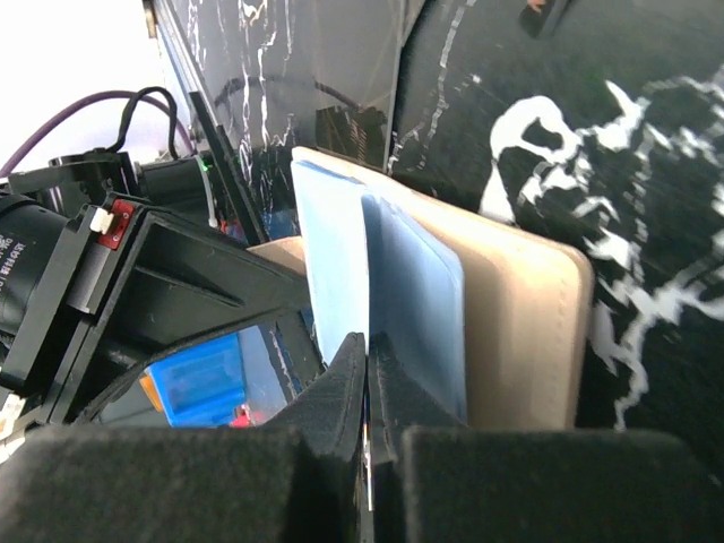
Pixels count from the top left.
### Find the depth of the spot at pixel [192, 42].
Roughly 40.9 centimetres from the viewpoint.

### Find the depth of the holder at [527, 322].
Roughly 10.1 centimetres from the viewpoint.

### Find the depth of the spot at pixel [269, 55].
Roughly 23.0 centimetres from the viewpoint.

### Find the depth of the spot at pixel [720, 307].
Roughly 6.9 centimetres from the viewpoint.

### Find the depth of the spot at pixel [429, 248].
Roughly 12.4 centimetres from the viewpoint.

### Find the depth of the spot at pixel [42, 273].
Roughly 20.4 centimetres from the viewpoint.

